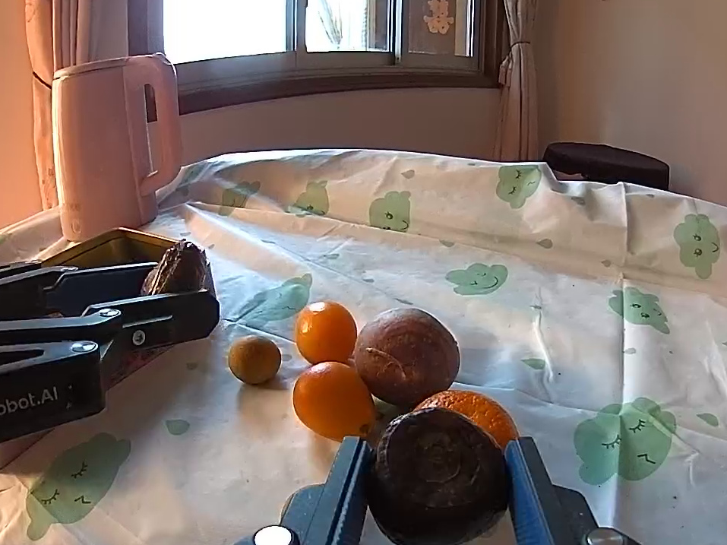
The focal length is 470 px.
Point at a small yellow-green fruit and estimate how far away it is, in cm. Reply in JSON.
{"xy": [254, 360], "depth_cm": 23.0}
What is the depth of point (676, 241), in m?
0.359
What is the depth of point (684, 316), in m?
0.312
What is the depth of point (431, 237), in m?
0.420
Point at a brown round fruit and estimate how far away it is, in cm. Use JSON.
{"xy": [406, 356], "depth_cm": 20.1}
